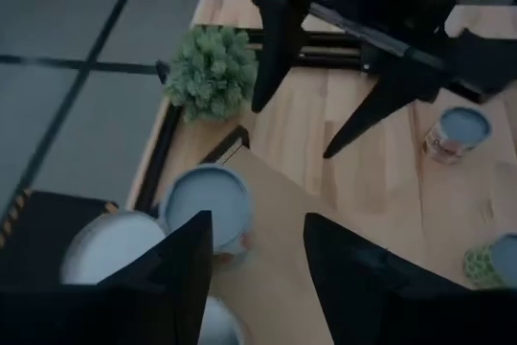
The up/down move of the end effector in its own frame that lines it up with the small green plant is 3.8 centimetres up.
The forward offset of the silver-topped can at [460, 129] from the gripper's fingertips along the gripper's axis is 32.0 centimetres.
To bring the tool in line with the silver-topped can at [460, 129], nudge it right.
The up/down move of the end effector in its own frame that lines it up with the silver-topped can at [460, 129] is 2.9 centimetres down.
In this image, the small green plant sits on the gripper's left.
